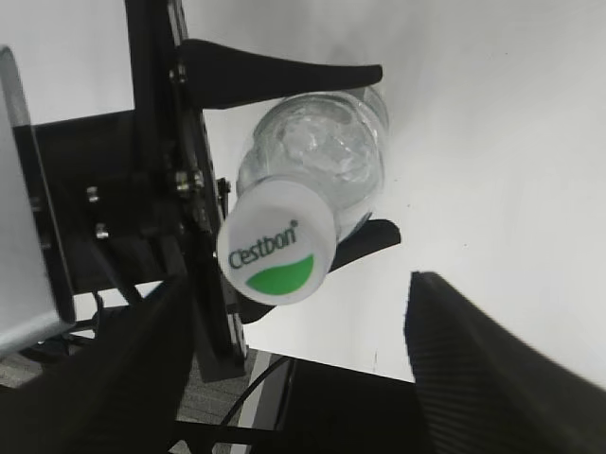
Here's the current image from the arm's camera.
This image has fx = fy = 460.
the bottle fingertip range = 0.07 m
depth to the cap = 0.12 m
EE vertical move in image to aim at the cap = up
